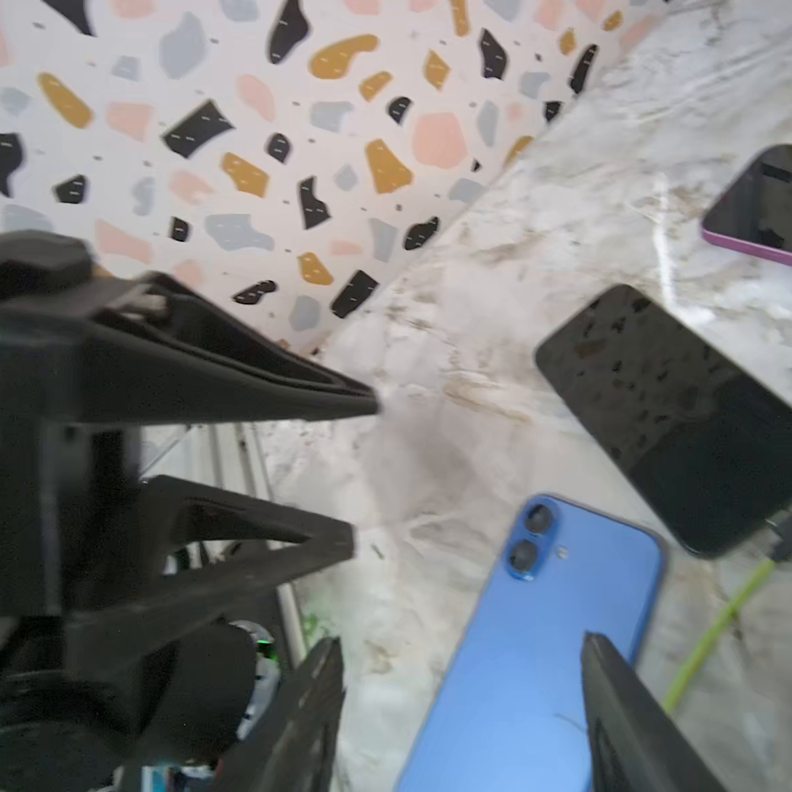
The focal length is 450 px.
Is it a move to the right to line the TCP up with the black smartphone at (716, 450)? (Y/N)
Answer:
Y
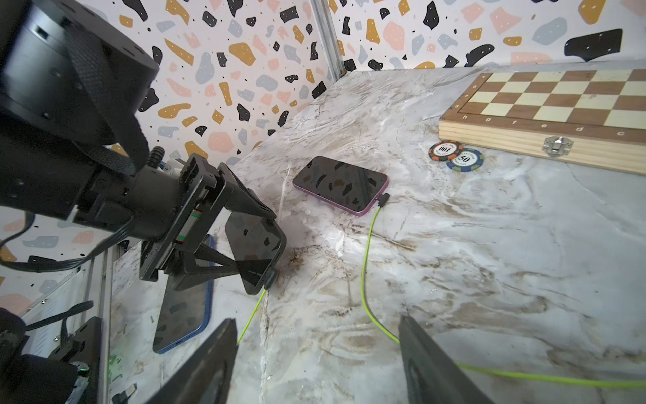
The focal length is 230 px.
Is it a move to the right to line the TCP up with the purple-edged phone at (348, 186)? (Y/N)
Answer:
Y
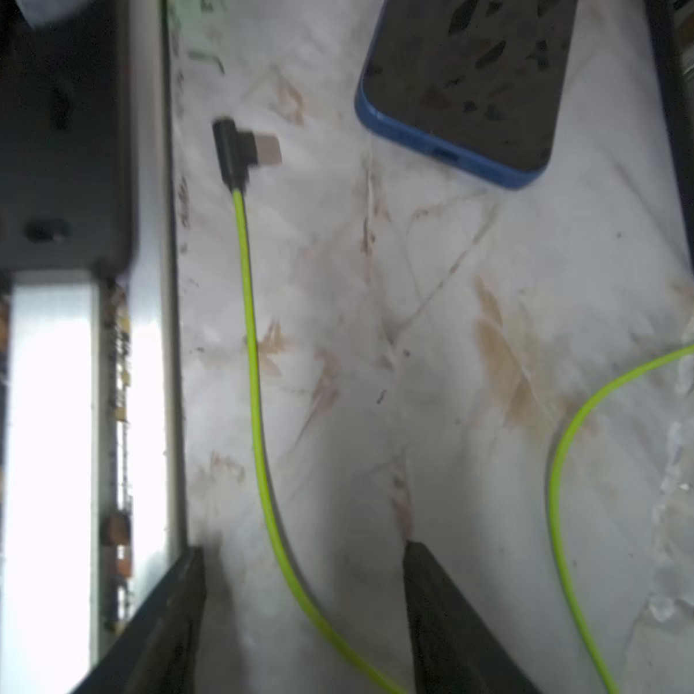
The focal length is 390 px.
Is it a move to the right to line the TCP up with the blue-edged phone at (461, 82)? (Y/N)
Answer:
Y
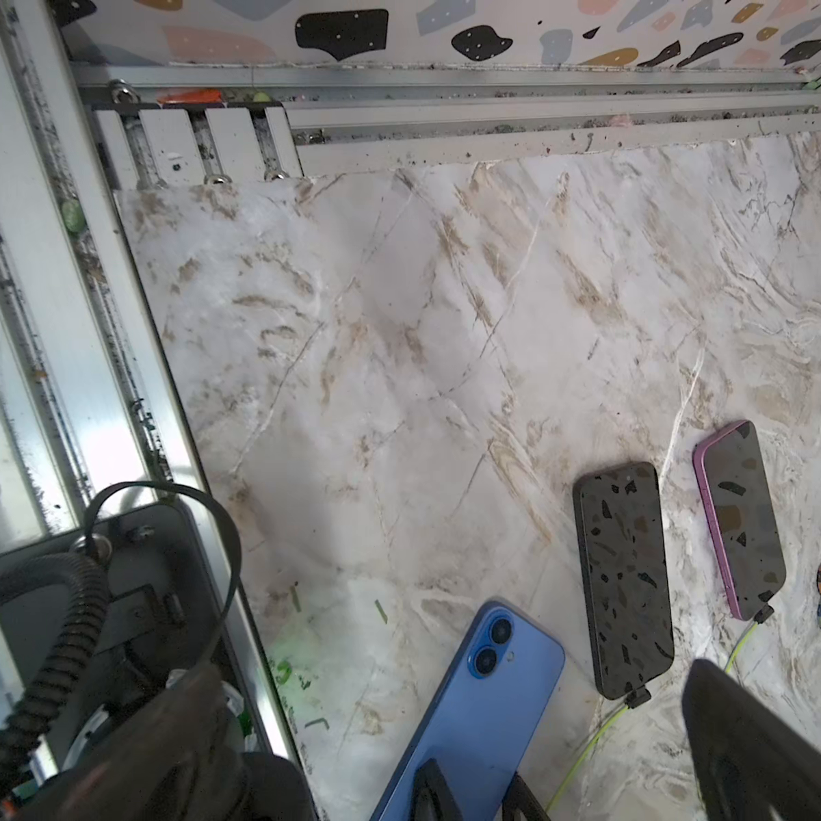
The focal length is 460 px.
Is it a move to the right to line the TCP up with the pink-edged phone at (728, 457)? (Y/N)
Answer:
Y
